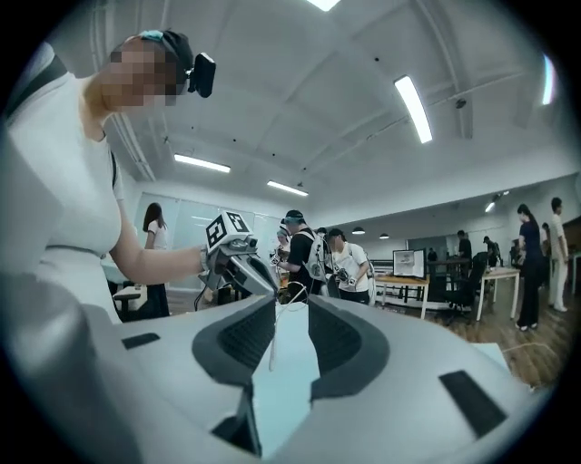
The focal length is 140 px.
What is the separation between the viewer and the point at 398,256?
203.2 centimetres

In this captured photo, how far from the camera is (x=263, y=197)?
4.604 m

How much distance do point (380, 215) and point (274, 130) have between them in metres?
3.262

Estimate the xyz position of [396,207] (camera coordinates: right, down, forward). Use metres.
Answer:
(2.525, -0.531, 2.766)

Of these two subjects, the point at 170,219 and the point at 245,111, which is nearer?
the point at 245,111

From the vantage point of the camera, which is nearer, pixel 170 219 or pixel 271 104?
pixel 271 104

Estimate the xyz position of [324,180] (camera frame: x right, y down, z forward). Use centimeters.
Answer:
(115.3, -165.9, 436.4)

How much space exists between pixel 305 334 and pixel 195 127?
13.244 feet

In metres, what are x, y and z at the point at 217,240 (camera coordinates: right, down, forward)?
(-0.132, 0.019, 0.233)

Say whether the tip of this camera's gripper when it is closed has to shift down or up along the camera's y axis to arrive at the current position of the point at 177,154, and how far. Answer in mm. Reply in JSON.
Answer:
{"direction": "up", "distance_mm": 1606}

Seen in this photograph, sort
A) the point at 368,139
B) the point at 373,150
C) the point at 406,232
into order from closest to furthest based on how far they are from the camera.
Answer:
1. the point at 368,139
2. the point at 373,150
3. the point at 406,232

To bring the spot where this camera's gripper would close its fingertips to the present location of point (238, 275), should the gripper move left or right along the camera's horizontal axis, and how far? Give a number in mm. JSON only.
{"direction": "left", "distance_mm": 83}

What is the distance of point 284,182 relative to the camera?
181.01 inches

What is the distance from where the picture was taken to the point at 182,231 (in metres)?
3.206

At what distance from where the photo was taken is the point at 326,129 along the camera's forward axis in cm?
255.3

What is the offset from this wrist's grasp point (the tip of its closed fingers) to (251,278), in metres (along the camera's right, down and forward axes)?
(-0.059, 0.029, 0.113)

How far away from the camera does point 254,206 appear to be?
4.395 metres

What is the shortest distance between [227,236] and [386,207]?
376.8 cm

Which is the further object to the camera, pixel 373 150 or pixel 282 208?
pixel 282 208

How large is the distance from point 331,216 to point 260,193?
2574 mm

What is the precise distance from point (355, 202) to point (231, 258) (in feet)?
13.794

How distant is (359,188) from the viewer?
12.160ft

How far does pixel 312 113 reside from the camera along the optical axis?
223.0cm

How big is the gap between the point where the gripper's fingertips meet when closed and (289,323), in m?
0.726

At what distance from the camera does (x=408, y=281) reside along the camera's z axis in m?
1.614

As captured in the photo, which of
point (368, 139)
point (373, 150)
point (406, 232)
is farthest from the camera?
point (406, 232)

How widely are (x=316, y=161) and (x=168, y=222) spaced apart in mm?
4441
